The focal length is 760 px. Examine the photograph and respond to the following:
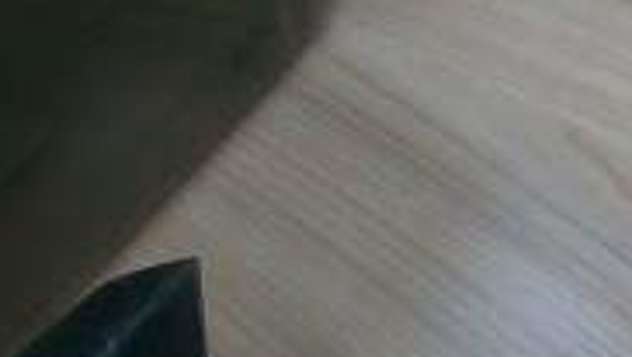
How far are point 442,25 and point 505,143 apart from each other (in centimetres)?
3.6

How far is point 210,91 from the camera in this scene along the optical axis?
0.172 metres

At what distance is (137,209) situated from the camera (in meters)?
0.156

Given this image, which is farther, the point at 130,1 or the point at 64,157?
the point at 130,1

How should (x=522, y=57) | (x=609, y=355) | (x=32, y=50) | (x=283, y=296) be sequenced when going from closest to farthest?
(x=609, y=355)
(x=283, y=296)
(x=522, y=57)
(x=32, y=50)

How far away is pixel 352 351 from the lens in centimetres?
12.8

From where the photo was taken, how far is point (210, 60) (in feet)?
0.583

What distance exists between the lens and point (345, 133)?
157mm

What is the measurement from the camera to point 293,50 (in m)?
0.175

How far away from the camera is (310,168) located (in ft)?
0.505

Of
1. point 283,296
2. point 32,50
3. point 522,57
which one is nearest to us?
point 283,296

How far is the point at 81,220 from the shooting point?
157 mm

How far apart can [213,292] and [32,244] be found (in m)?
0.040

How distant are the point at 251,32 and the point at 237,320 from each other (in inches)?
2.85

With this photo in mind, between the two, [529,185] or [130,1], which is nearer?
[529,185]

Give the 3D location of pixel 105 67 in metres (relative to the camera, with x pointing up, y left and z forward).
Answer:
(0.024, 0.046, 0.183)

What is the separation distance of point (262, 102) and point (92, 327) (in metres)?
0.094

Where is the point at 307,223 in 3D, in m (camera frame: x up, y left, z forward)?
(-0.009, 0.001, 0.146)

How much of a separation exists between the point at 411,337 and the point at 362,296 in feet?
0.040

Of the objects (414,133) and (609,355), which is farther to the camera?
(414,133)

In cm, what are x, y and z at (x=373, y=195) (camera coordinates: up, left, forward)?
(-0.3, -1.1, 14.6)

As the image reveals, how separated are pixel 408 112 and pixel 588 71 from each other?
1.52 inches

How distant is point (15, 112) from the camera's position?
18.0cm
